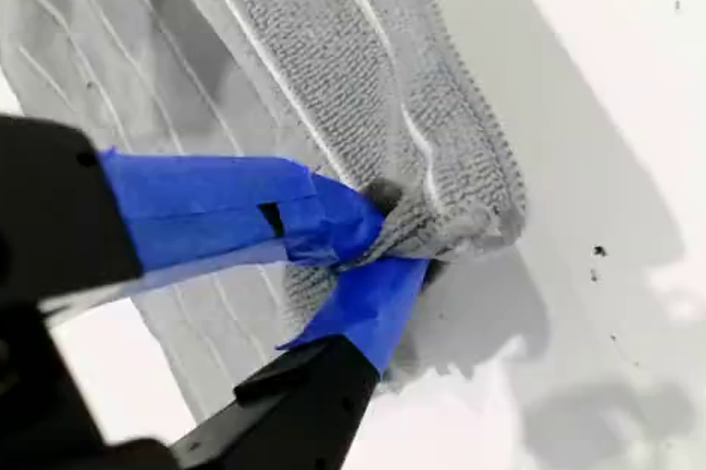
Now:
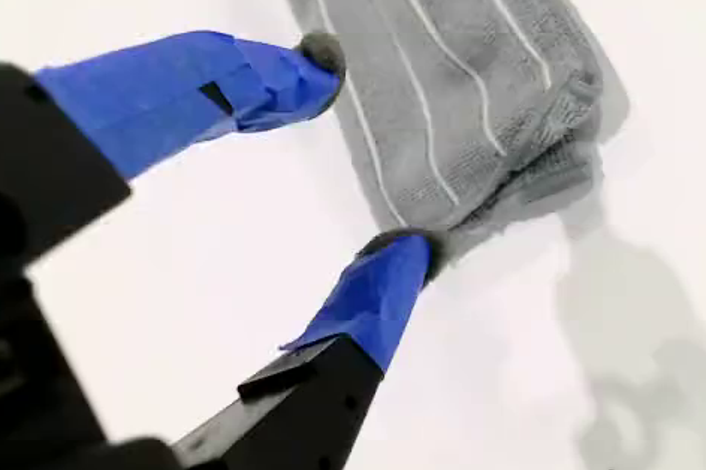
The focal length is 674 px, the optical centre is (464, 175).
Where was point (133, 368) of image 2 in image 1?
out of view
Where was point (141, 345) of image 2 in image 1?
out of view
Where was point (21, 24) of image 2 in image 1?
out of view
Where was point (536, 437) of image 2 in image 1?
out of view
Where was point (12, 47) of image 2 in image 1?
out of view
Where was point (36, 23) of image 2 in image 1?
out of view
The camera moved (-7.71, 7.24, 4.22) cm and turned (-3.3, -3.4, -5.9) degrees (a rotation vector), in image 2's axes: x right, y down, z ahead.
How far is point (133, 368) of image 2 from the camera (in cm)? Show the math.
In image 1: out of view, so can't triangulate
Depth by eye ≈ 35.8 cm
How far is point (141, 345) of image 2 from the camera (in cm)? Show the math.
In image 1: out of view, so can't triangulate
Depth by eye ≈ 35.1 cm
